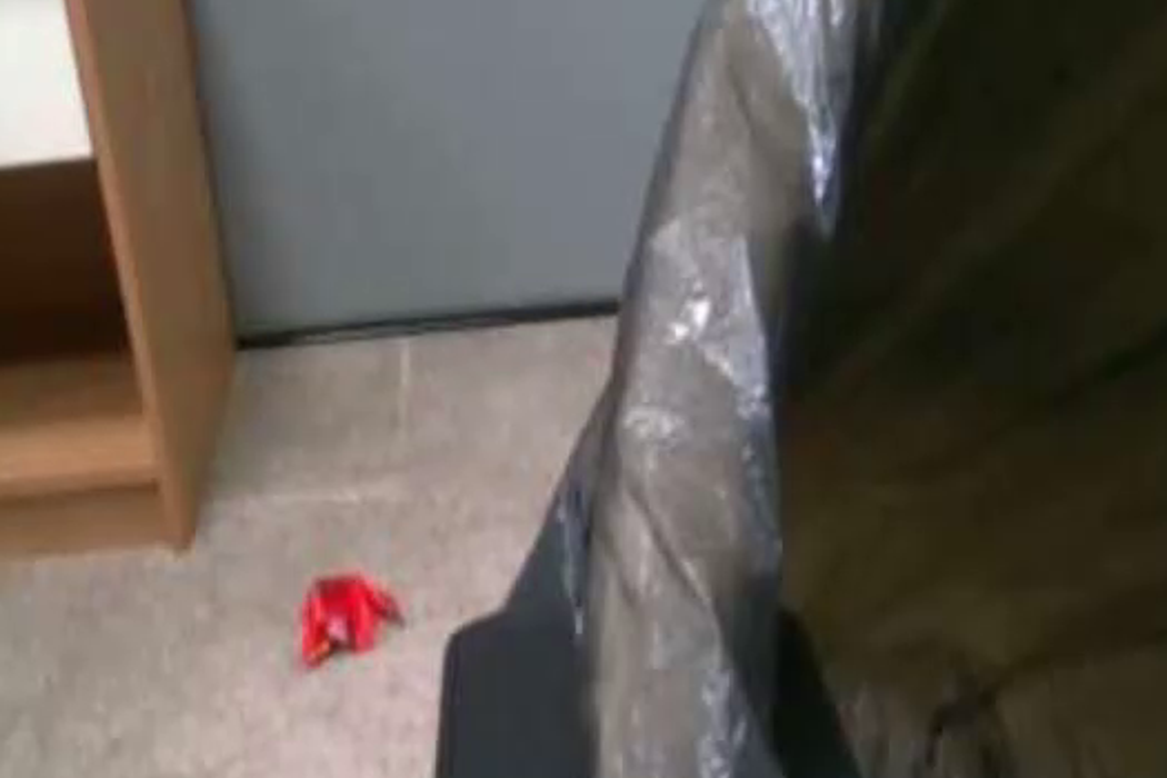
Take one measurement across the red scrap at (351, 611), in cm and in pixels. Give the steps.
Actual span ≈ 8.1 cm
Edges: (300, 627), (394, 599)
Span in the image = √((394 − 300)² + (627 − 599)²) = 98 px
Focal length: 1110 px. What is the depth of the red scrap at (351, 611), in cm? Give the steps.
Depth = focal length × actual span / span in the image = 1110 × 8.1 / 98 = 91.7 cm
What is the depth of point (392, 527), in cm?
103.7
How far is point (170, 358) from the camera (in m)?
1.009
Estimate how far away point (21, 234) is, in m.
1.219
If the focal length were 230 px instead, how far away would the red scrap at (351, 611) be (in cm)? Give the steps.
Depth = focal length × actual span / span in the image = 230 × 8.1 / 98 = 19.0 cm
